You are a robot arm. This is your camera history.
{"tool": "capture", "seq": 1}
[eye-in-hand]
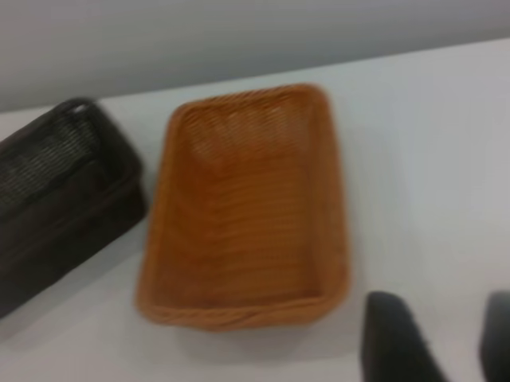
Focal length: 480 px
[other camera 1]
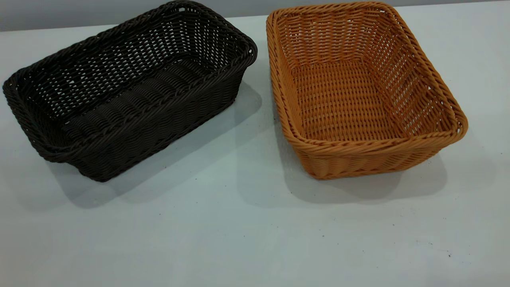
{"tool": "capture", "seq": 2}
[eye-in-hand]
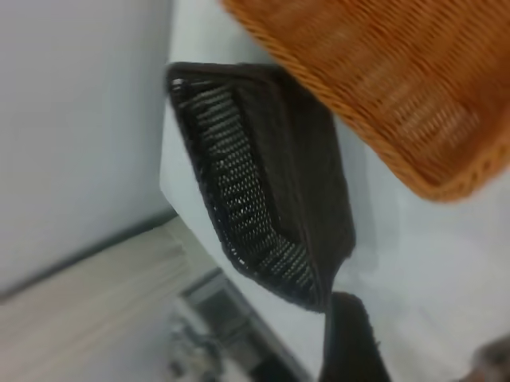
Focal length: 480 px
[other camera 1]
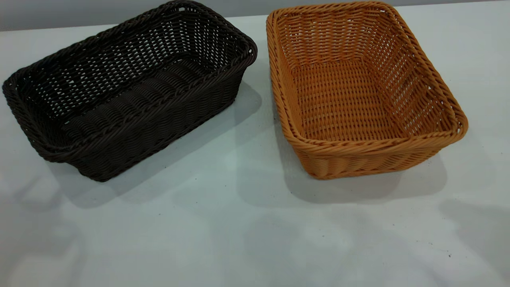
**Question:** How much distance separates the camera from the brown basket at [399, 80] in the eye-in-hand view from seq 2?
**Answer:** 38.6cm from the camera.

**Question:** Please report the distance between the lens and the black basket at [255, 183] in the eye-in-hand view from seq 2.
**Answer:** 65.6cm from the camera.

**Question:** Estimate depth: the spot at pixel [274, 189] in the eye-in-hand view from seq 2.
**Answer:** 65.0cm, roughly.

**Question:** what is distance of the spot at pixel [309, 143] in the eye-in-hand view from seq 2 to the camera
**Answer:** I'd estimate 45.2cm.

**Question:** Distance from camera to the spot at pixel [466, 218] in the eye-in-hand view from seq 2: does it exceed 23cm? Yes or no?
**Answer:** Yes.

